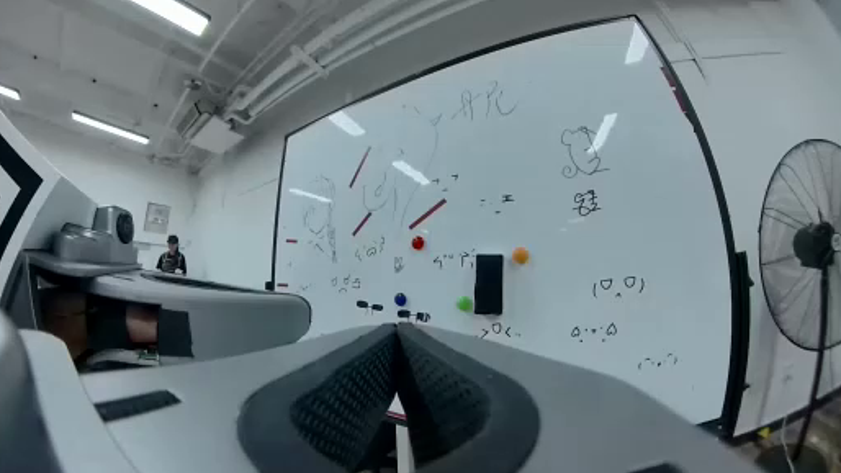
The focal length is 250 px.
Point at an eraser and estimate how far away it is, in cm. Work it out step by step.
Position in the image: (486, 283)
Opposite edges: (488, 254), (488, 315)
Size in pixels = 315 - 254 = 61 px
Actual size ≈ 11.3 cm
Distance from the camera = focal length · actual size / size in pixels = 250 · 11.3 / 61 = 46.3 cm
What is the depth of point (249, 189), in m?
3.085
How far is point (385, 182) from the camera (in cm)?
63.6
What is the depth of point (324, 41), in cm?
163.5
